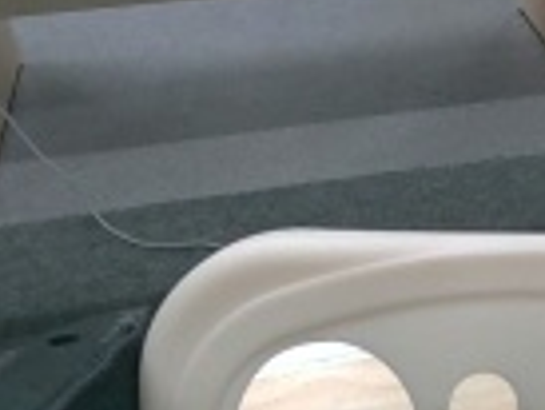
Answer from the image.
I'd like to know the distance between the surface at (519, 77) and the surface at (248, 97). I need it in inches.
~22.1 in
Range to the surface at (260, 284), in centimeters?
~8.9 cm
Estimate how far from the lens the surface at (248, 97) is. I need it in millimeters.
~1839 mm
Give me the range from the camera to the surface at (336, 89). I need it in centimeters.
~182.7 cm
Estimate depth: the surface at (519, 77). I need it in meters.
~1.779 m
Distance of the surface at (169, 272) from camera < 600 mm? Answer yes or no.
no
